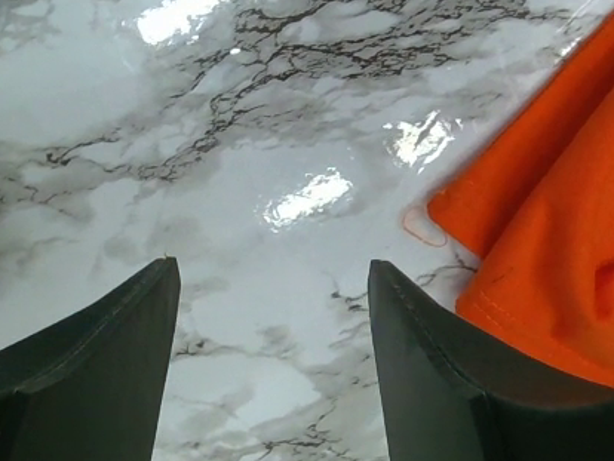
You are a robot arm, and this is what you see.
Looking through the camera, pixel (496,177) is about 216 mm away.
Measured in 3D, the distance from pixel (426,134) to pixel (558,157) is 48 mm.
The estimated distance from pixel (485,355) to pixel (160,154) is 168 mm.
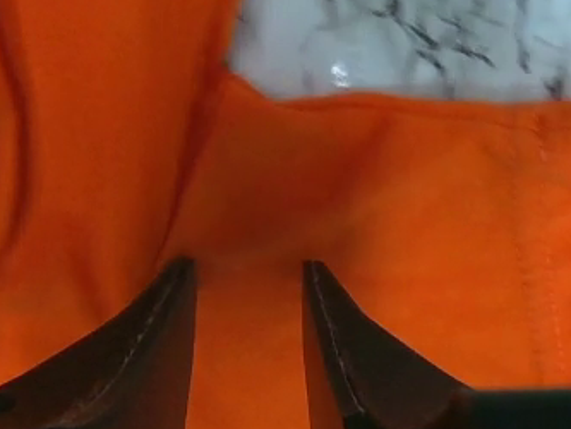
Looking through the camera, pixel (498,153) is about 144 mm away.
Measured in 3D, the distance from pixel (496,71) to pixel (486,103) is 7 mm.
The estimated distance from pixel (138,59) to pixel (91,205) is 32 mm.
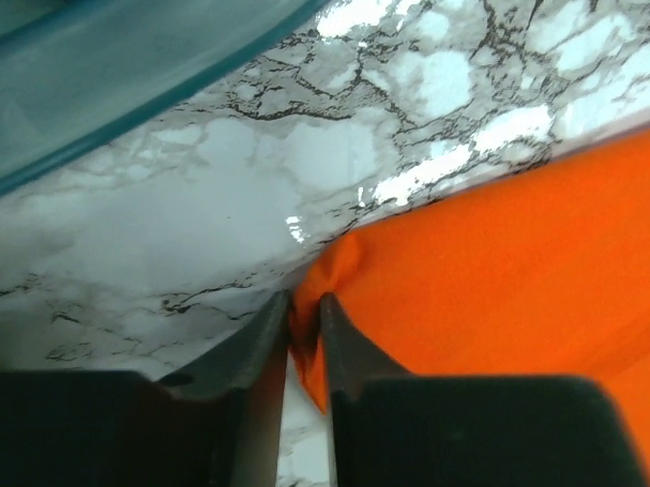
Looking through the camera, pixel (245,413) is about 68 mm away.
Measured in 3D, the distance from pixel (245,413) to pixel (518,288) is 137 mm.
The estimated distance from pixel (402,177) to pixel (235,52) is 68 mm.
